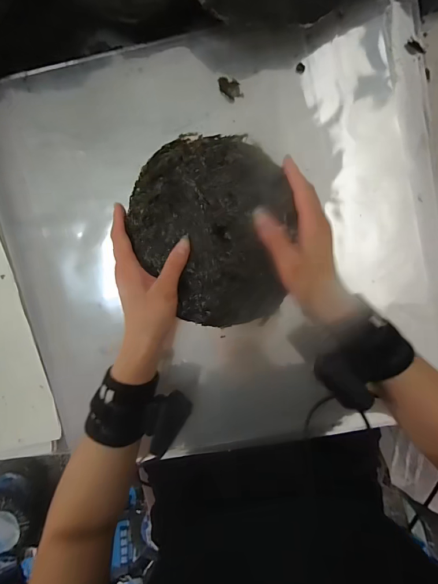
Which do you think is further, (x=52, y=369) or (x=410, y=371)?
(x=52, y=369)

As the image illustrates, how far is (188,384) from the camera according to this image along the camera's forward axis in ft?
1.494

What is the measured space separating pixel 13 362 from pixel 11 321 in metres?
0.057

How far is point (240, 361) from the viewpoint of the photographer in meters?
0.659

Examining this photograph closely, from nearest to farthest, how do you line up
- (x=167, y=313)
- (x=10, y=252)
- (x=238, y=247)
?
(x=167, y=313) < (x=238, y=247) < (x=10, y=252)

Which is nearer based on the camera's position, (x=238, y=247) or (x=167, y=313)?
(x=167, y=313)

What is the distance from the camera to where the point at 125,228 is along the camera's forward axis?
1.167ft

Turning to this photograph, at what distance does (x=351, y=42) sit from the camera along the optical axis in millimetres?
370

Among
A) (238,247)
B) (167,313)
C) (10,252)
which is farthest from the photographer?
(10,252)

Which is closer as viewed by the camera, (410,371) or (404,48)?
(410,371)

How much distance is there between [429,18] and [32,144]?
1.636 feet

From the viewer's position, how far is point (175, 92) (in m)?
0.393

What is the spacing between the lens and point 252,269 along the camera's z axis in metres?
0.373

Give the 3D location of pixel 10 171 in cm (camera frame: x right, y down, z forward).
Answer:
(-25.8, -14.9, 40.5)

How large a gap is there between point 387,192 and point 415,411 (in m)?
0.250

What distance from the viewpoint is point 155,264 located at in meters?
0.360

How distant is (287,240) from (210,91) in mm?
215

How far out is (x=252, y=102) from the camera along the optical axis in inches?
15.40

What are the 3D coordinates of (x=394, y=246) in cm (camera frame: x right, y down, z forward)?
(21.7, -5.6, 40.4)

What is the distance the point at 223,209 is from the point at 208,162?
5.3 cm

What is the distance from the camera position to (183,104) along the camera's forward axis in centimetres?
39.4

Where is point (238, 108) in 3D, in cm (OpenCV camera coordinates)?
(2.4, -22.0, 39.3)

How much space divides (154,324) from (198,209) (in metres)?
0.135
